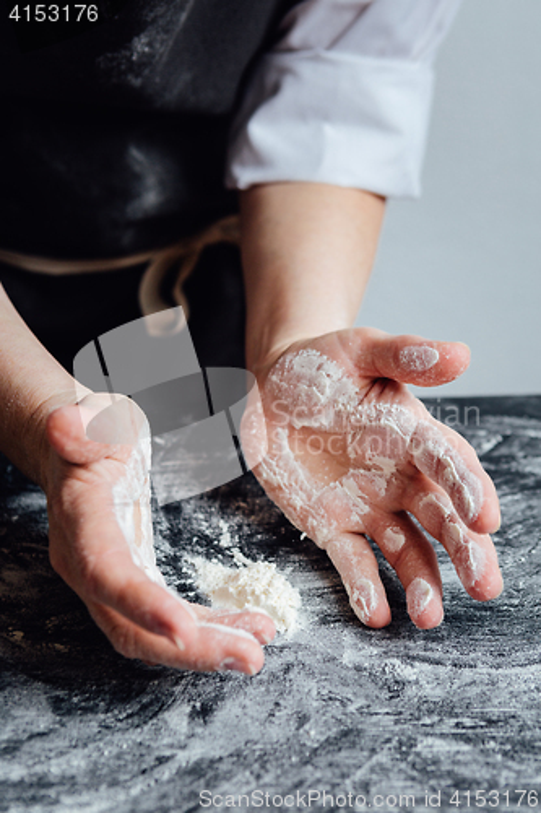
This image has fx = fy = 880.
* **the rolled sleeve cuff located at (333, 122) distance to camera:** 65.2cm
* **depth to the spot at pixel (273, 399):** 57.3cm
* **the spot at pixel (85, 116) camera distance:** 60.0cm
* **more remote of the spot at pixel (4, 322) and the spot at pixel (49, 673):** the spot at pixel (4, 322)
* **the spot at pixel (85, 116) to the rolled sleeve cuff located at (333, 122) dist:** 18.0cm
